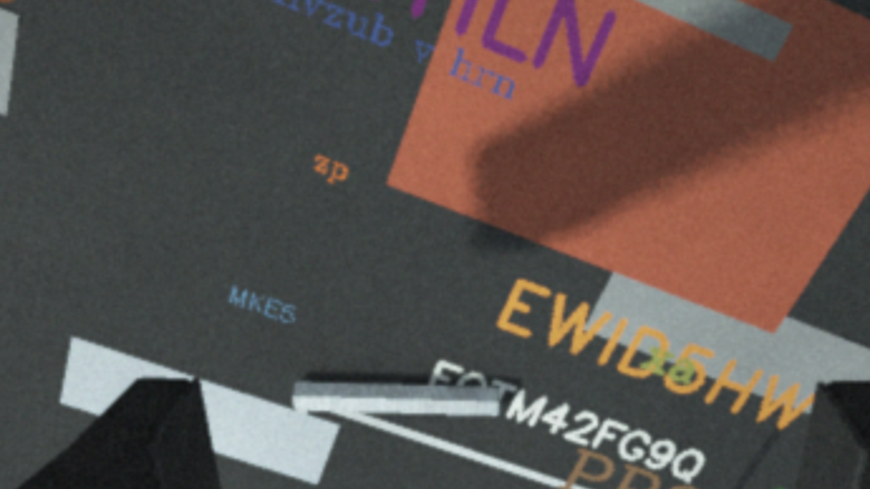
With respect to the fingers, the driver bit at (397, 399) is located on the left.
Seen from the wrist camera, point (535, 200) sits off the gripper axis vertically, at 0.022 meters up.
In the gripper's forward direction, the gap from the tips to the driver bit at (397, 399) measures 0.052 meters.
